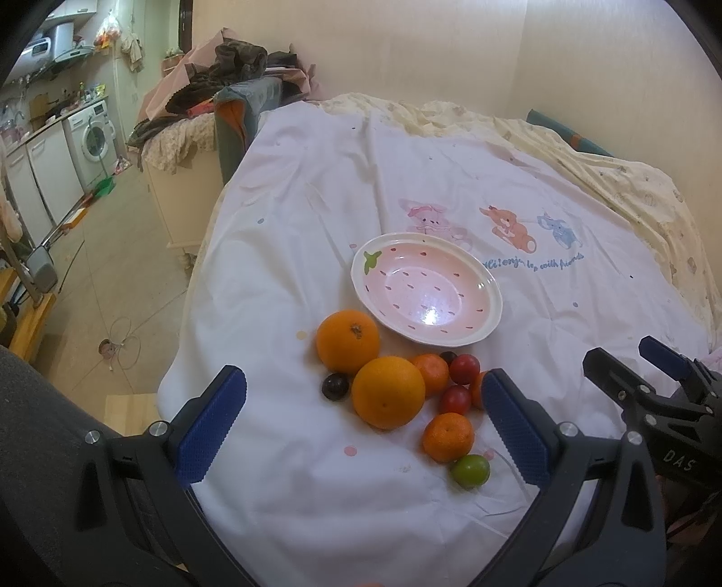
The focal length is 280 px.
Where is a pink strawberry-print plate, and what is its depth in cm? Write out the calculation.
Location: (422, 286)
Edge pixels: (356, 253), (497, 324)
Apparent size = √((497 - 356)² + (324 - 253)²) = 158 px
Physical size ≈ 19.7 cm
Distance from the camera = focal length · physical size / apparent size = 280 · 19.7 / 158 = 34.9 cm
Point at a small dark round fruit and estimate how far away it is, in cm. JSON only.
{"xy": [334, 388], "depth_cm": 23.5}
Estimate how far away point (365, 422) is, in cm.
22.2
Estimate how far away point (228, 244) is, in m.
0.346
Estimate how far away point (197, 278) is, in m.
0.342
